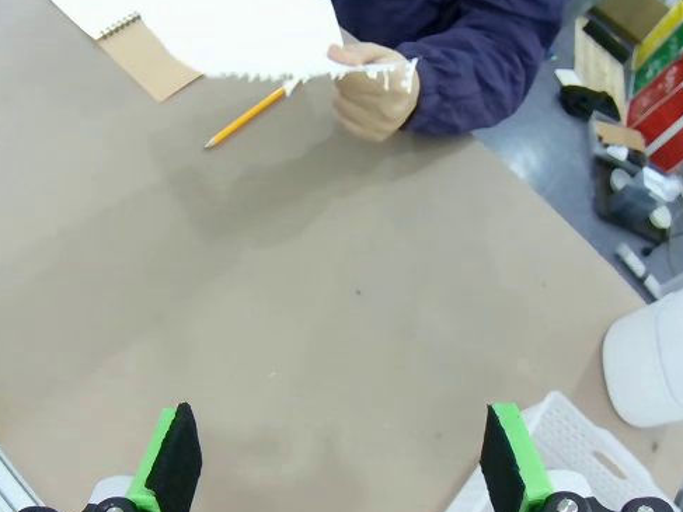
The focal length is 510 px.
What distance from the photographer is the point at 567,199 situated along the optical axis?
175.3 centimetres

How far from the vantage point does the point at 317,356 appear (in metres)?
0.45

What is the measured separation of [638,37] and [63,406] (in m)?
2.89

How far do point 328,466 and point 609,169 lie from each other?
6.128 ft

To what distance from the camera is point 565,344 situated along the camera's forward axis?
505 mm

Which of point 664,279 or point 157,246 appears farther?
point 664,279

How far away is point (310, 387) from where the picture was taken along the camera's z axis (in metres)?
0.43

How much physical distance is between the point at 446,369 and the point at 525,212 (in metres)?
0.21

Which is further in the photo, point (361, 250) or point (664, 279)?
point (664, 279)

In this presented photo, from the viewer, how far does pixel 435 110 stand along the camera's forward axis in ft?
1.64

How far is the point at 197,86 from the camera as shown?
53.5 cm

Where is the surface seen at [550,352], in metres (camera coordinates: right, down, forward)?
(0.219, 0.100, 0.497)

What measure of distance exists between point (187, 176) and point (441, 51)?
294mm

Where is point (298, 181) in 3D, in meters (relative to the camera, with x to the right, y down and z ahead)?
(-0.044, -0.075, 0.513)

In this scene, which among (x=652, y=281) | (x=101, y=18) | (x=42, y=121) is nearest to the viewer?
(x=42, y=121)

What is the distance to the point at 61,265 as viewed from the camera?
42.8 centimetres

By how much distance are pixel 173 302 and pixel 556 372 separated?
38.6 cm

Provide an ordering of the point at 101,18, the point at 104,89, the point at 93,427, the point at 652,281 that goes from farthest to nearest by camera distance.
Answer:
the point at 652,281
the point at 101,18
the point at 104,89
the point at 93,427

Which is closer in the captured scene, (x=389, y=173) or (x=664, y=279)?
(x=389, y=173)

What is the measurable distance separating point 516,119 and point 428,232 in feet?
5.07

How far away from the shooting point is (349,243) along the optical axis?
1.633 ft

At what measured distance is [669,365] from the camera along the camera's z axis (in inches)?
15.82

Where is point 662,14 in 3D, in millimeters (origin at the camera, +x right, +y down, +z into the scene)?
(1629, -1253, 2034)
